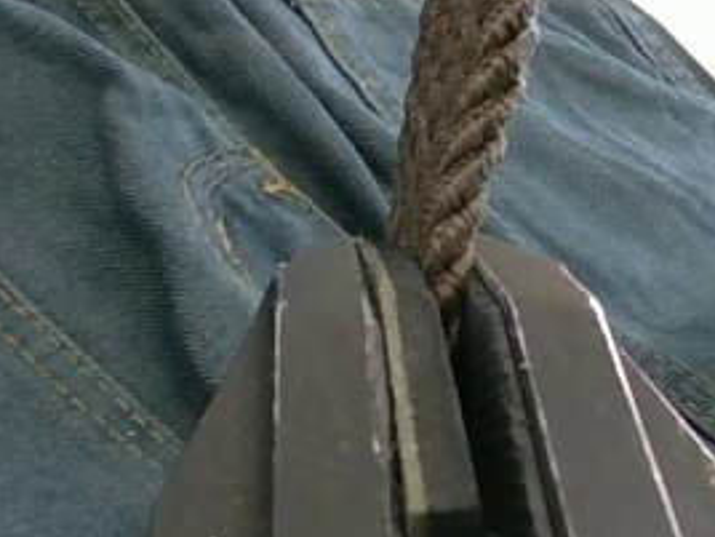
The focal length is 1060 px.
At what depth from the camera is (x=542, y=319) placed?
0.073m

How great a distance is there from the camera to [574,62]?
0.365m

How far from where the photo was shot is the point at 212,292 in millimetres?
207

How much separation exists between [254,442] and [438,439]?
0.037 ft

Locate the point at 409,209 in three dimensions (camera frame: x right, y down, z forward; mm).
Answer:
(4, -5, 89)

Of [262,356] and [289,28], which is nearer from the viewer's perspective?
[262,356]

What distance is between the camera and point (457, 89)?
0.283ft

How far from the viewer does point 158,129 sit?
235 millimetres

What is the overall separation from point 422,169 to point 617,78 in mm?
296

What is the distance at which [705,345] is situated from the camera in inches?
10.42

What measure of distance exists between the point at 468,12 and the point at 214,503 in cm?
4.8

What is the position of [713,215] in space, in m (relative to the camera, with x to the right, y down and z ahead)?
(0.109, -0.016, 0.324)

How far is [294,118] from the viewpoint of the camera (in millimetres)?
259

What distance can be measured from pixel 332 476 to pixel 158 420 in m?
0.135

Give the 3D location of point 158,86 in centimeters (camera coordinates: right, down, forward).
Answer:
(-4.7, -4.3, 24.6)

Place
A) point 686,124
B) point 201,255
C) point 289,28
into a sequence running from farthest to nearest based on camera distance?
point 686,124 > point 289,28 > point 201,255

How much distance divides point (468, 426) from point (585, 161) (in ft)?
0.845

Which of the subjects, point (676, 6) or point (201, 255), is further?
point (676, 6)

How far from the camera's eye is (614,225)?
302mm

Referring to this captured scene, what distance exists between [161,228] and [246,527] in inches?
6.31

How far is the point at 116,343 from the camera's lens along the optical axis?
0.200 meters

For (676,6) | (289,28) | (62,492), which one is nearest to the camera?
(62,492)

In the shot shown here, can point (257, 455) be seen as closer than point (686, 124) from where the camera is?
Yes
